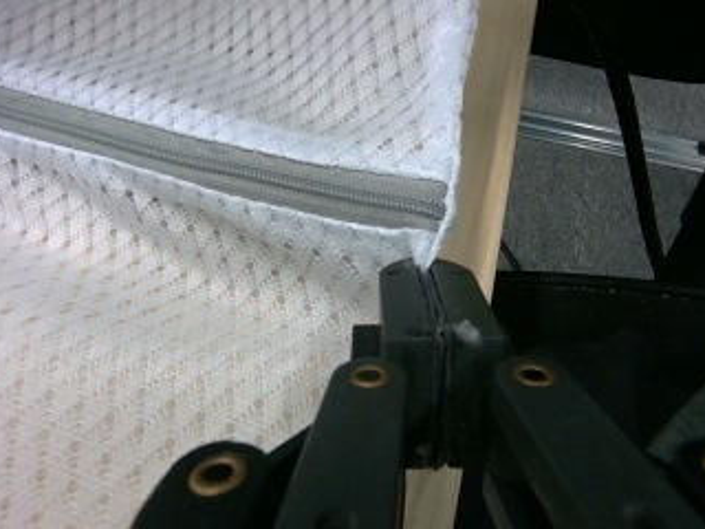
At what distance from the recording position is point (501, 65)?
19.2cm

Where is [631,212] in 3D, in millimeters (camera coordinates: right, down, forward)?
(574, -107, 943)

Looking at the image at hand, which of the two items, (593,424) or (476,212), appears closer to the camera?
(593,424)

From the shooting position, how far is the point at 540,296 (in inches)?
11.07

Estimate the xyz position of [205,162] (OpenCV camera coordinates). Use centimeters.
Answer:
(-4.3, -3.0, 14.5)

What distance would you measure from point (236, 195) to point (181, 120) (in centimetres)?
4.0

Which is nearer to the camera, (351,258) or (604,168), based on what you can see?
(351,258)

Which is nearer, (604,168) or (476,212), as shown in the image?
(476,212)

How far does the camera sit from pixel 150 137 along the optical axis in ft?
0.503

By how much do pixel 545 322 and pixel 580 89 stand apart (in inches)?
41.26

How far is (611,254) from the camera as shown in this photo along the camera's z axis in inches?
35.11

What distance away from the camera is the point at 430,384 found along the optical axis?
78mm

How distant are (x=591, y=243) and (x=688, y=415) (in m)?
0.849

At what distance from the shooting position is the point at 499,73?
18.8 centimetres

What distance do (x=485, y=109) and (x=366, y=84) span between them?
54mm

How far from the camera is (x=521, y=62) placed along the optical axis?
0.635 ft

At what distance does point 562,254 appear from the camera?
89.2 cm
